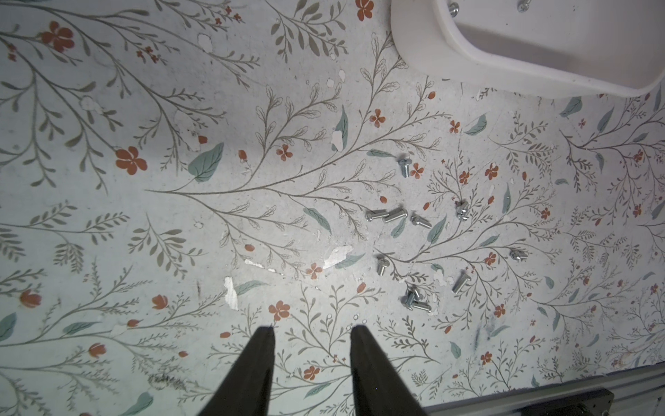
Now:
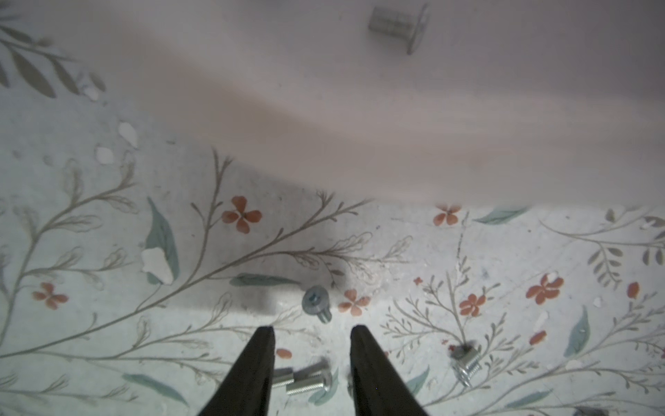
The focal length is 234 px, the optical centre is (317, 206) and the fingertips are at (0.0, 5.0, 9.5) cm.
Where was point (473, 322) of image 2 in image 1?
[464, 187]
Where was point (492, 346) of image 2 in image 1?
[472, 203]
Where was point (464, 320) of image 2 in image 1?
[461, 186]
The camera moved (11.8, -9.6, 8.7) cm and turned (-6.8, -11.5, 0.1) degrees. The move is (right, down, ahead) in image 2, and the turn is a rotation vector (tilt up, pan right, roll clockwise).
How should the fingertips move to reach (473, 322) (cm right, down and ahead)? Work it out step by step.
Same point in image 1: (464, 187)
Lens distortion: small
Corrected for the turn = (464, 187) rotated by (6.8, 11.5, -0.1) degrees = (544, 152)
Disparity in y = 152 - 322 = -170 px
Pixels from centre = 152 - 206 = -54 px
Depth = (focal length * move down - pixels from centre * move ahead) / disparity = (234 * (-9.6) - (-54) * 8.7) / (-170) = (-2246.4 - (-469.8)) / (-170) = -1776.6 / (-170) = 10.5 cm
Right of the camera ≈ 7.1 cm
Down from the camera ≈ 4.9 cm
From the fingertips = (right, down, depth) - fingertips = (7.1, 4.9, 10.5) - (0.0, 5.0, 9.5) = (7.1, -0.1, 1.0) cm
Would the fingertips close on that exact spot? no
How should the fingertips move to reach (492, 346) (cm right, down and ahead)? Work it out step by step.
Same point in image 1: (472, 203)
Lens distortion: small
Corrected for the turn = (472, 203) rotated by (6.8, 11.5, -0.1) degrees = (553, 171)
Disparity in y = 171 - 346 = -175 px
Pixels from centre = 171 - 206 = -35 px
Depth = (focal length * move down - pixels from centre * move ahead) / disparity = (234 * (-9.6) - (-35) * 8.7) / (-175) = (-2246.4 - (-304.5)) / (-175) = -1941.9 / (-175) = 11.1 cm
Right of the camera ≈ 8.4 cm
Down from the camera ≈ 6.2 cm
From the fingertips = (right, down, depth) - fingertips = (8.4, 6.2, 11.1) - (0.0, 5.0, 9.5) = (8.4, 1.2, 1.6) cm
Would the fingertips close on that exact spot? no
